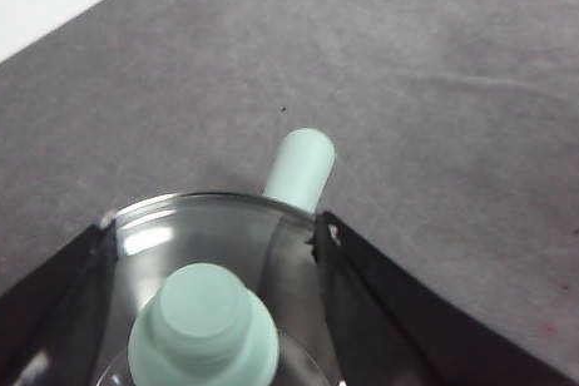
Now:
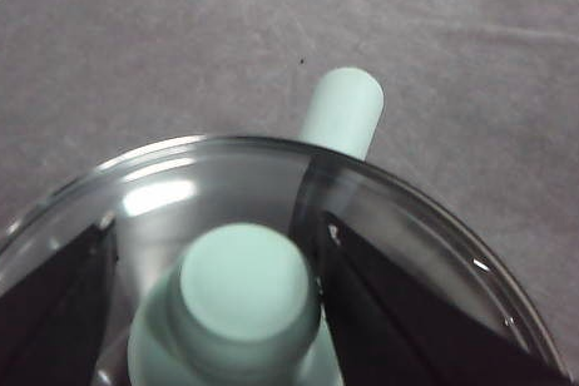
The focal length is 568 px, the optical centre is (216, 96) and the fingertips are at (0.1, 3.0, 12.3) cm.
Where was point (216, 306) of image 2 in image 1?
[181, 317]
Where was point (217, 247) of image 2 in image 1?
[183, 279]
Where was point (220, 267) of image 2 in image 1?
[184, 292]
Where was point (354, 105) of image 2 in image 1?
[307, 162]
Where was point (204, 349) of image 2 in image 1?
[174, 344]
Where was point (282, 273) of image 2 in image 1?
[226, 295]
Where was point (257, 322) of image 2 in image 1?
[208, 325]
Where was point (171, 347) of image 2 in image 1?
[155, 345]
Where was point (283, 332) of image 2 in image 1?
[226, 331]
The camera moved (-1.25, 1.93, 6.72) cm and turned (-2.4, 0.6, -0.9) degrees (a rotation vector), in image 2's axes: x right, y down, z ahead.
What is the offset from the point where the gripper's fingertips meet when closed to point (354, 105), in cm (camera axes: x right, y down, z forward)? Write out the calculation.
Match in image 1: (307, 162)
Lens distortion: small
Without the rotation = (307, 162) rotated by (2.4, -0.6, 0.9) degrees = (300, 139)
Parallax in x = 300 - 354 = -54 px
Pixels from centre = 300 - 216 = 84 px
Depth = (focal length × move right - pixels from centre × move ahead) / parallax = (568 × (-1.25) - 84 × 6.72) / (-54) = (-710 - 564.48) / (-54) = -1274.48 / (-54) = 23.6 cm
Right of the camera = (x - centre x) × depth / focal length = (354 - 216) × 23.6 / 568 = 5.7 cm
Down from the camera = (y - centre y) × depth / focal length = (105 - 96) × 23.6 / 568 = 0.4 cm
Offset = (right, down, depth) - fingertips = (5.7, 0.4, 23.6) - (0.1, 3.0, 12.3) = (5.6, -2.6, 11.3) cm
Would the fingertips close on that exact spot? no
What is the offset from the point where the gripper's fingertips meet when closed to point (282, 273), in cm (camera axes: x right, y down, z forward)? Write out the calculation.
Match in image 1: (226, 295)
Lens distortion: small
Without the rotation = (226, 295) rotated by (2.4, -0.6, 0.9) degrees = (217, 269)
Parallax in x = 217 - 282 = -65 px
Pixels from centre = 217 - 216 = 1 px
Depth = (focal length × move right - pixels from centre × move ahead) / parallax = (568 × (-1.25) - 1 × 6.72) / (-65) = (-710 - 6.72) / (-65) = -716.72 / (-65) = 11.0 cm
Right of the camera = (x - centre x) × depth / focal length = (282 - 216) × 11.0 / 568 = 1.3 cm
Down from the camera = (y - centre y) × depth / focal length = (273 - 96) × 11.0 / 568 = 3.4 cm
Offset = (right, down, depth) - fingertips = (1.3, 3.4, 11.0) - (0.1, 3.0, 12.3) = (1.2, 0.4, -1.3) cm
Would the fingertips close on that exact spot? yes
